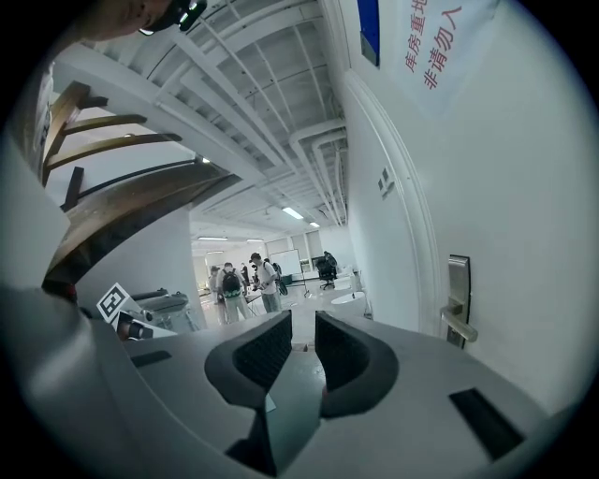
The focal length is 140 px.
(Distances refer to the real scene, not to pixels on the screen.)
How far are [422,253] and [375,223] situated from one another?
742mm

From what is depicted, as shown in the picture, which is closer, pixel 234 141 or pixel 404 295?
pixel 404 295

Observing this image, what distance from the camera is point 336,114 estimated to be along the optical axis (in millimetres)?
965

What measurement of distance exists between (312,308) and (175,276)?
3.156 metres

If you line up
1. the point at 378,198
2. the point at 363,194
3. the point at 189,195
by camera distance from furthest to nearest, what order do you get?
the point at 189,195
the point at 363,194
the point at 378,198

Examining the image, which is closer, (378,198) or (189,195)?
(378,198)

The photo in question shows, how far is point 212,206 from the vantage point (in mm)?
2303

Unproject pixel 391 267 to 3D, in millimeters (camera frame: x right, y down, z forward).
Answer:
(580, 172, 824)

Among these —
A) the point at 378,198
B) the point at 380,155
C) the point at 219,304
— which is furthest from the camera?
the point at 219,304

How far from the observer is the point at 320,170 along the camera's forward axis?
5.696 ft

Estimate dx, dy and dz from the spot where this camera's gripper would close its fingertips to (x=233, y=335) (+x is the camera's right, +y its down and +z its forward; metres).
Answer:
(-0.031, -0.001, -0.042)

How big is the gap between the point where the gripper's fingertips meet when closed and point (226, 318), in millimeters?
3836

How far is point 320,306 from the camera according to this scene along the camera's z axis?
360.0 cm

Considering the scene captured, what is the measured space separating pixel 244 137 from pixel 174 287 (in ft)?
7.559

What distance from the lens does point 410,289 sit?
1.785 feet

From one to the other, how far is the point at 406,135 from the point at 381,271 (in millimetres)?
1150

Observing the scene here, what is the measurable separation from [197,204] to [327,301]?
3.819 meters

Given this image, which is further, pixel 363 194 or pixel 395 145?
pixel 363 194

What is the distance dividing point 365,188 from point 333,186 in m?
1.459

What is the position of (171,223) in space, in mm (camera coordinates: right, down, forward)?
(-2126, -286, 1816)

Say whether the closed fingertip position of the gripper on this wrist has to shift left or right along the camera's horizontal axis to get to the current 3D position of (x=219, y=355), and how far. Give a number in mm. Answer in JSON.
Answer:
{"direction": "left", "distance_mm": 30}

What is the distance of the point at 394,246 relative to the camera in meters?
0.701

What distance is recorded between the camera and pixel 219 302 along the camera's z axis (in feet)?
9.460

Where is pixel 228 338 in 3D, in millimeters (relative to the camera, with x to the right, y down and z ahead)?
(-39, 51, 61)

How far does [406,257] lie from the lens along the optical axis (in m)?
0.554

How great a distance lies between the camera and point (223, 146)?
1119mm

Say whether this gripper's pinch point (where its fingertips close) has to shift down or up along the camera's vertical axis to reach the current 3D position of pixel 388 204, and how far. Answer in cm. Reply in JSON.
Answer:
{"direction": "up", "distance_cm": 23.9}
